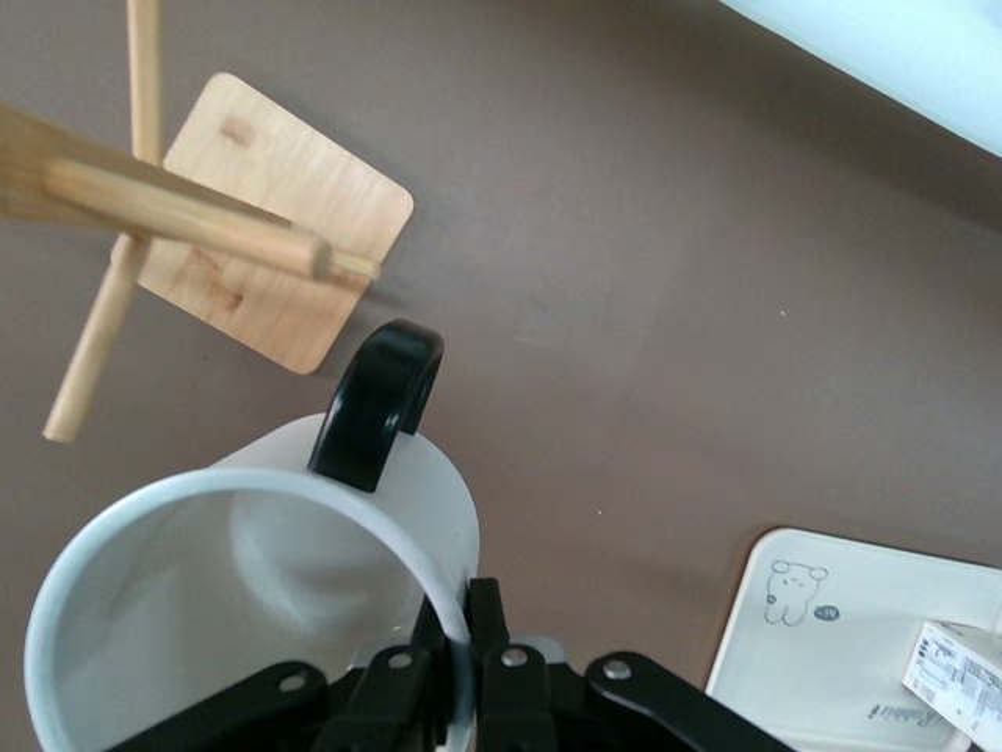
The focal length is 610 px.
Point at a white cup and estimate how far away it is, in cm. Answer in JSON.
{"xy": [235, 567], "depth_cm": 19.9}
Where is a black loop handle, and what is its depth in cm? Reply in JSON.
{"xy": [387, 383], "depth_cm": 13.3}
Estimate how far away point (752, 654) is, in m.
0.571
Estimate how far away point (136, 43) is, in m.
0.208
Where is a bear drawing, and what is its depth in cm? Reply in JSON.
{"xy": [794, 583], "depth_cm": 56.4}
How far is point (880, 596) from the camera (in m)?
0.582
